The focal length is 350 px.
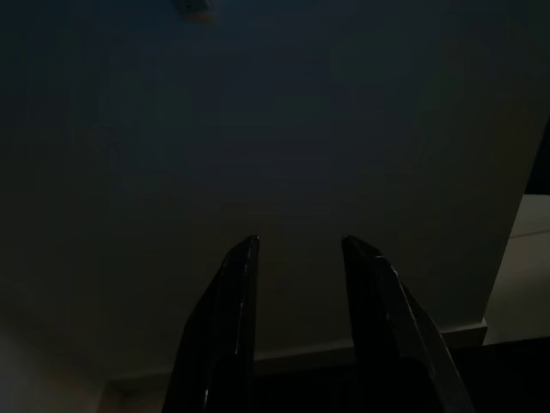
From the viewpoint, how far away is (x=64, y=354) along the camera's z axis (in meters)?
0.786

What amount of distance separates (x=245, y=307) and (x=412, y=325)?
0.117 feet

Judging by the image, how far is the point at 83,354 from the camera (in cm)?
79.5

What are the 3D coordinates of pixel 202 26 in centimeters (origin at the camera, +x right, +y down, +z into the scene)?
(-7.5, -18.1, 34.0)

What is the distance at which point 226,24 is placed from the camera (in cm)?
34.1

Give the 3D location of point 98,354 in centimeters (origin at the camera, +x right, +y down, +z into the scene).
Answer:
(-41.3, 33.1, 79.3)

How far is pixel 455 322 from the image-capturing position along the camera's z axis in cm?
77.0

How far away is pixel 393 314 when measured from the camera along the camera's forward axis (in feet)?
0.244

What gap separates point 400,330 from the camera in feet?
0.233

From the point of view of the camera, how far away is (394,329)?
71mm

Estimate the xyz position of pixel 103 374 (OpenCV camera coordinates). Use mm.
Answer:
(-430, 406, 851)

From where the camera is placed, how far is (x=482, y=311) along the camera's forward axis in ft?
2.466

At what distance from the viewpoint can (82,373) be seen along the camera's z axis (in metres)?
0.821
